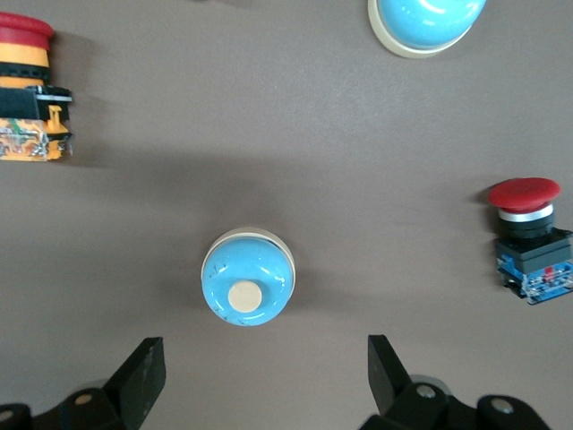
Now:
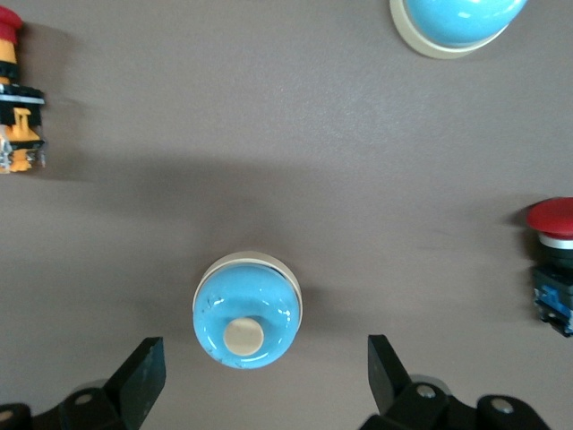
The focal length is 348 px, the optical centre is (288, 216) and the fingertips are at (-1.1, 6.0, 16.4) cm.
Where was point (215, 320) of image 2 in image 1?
[221, 283]
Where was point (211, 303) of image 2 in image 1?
[217, 269]
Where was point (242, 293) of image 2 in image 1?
[243, 261]
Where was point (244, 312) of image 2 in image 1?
[245, 277]
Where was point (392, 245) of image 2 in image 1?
[373, 221]
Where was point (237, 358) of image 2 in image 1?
[240, 316]
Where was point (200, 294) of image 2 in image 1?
[207, 262]
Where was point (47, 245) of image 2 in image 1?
[75, 224]
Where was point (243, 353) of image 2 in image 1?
[245, 310]
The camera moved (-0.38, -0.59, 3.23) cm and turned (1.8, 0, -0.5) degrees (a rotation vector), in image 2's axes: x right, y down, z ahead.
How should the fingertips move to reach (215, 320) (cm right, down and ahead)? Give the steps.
In image 1: (221, 283)
Lens distortion: small
With the camera's turn undone = (221, 283) rotated by (-1.8, 0, 0.5) degrees = (220, 294)
Disparity in y = 294 − 320 = -26 px
Pixels from centre = 294 − 216 = 78 px
Depth = (focal length × move down − pixels from centre × move ahead) / disparity = (348 × (-0.59) − 78 × 3.23) / (-26) = (-205.32 − 251.94) / (-26) = -457.26 / (-26) = 17.6 cm
Right of the camera = (x − centre x) × depth / focal length = (215 − 288) × 17.6 / 348 = -3.7 cm
Down from the camera = (y − centre y) × depth / focal length = (320 − 216) × 17.6 / 348 = 5.3 cm
Offset = (right, down, depth) − fingertips = (-3.7, 5.3, 17.6) − (-1.1, 6.0, 16.4) = (-2.6, -0.7, 1.2) cm
Would closing now pinch that exact spot? maybe
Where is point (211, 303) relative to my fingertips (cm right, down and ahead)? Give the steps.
In image 1: (217, 269)
Lens distortion: small
With the camera's turn undone = (217, 269) rotated by (-1.8, 0, 0.5) degrees = (216, 280)
Disparity in y = 280 − 303 = -23 px
Pixels from centre = 280 − 216 = 64 px
Depth = (focal length × move down − pixels from centre × move ahead) / disparity = (348 × (-0.59) − 64 × 3.23) / (-23) = (-205.32 − 206.72) / (-23) = -412.04 / (-23) = 17.9 cm
Right of the camera = (x − centre x) × depth / focal length = (211 − 288) × 17.9 / 348 = -4.0 cm
Down from the camera = (y − centre y) × depth / focal length = (303 − 216) × 17.9 / 348 = 4.5 cm
Offset = (right, down, depth) − fingertips = (-4.0, 4.5, 17.9) − (-1.1, 6.0, 16.4) = (-2.9, -1.5, 1.5) cm
Would closing now pinch that exact spot? no
